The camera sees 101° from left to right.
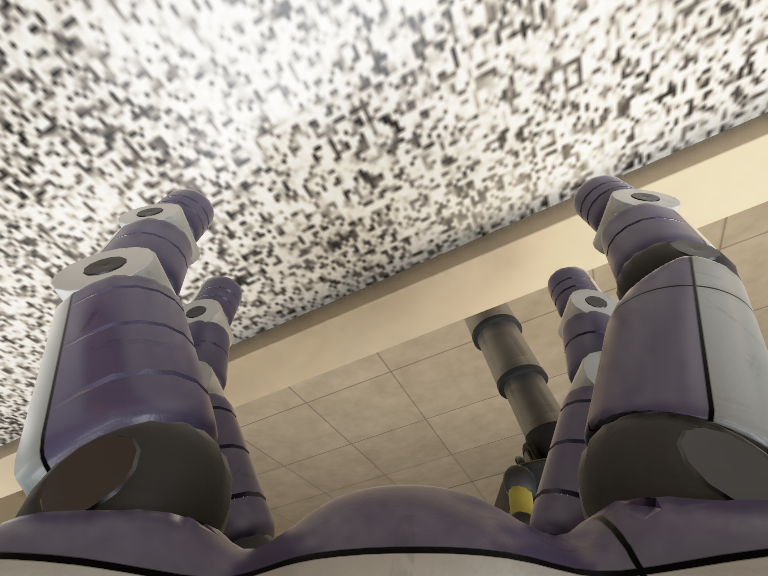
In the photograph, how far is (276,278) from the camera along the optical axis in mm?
330

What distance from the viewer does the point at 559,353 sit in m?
1.94

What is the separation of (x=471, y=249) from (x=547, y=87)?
141mm

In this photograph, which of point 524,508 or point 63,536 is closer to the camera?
point 63,536

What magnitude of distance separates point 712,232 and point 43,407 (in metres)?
2.20

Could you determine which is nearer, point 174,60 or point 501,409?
point 174,60

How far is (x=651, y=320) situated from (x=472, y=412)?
2.41 meters

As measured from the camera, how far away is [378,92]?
0.24 meters

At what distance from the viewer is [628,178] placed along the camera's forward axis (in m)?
0.29

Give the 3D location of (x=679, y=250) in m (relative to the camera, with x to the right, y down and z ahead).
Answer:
(0.092, -0.012, 0.098)

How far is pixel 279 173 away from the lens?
26.9 cm

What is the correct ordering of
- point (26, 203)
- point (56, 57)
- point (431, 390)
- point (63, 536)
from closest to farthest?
1. point (63, 536)
2. point (56, 57)
3. point (26, 203)
4. point (431, 390)

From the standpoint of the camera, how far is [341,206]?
0.29 metres

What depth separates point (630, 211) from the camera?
133 mm

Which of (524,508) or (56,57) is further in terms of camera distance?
(524,508)

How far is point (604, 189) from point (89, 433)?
8.19 inches

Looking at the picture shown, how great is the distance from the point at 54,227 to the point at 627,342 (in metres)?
0.41

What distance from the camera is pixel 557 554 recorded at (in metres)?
0.04

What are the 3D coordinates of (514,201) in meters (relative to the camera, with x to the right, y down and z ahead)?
(0.124, -0.082, 0.300)

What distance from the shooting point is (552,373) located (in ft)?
6.75

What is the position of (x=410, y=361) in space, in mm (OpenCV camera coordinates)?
(157, 436, 1881)

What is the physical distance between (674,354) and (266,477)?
3107 mm

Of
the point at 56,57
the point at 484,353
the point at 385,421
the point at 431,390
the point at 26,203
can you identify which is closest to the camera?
the point at 56,57
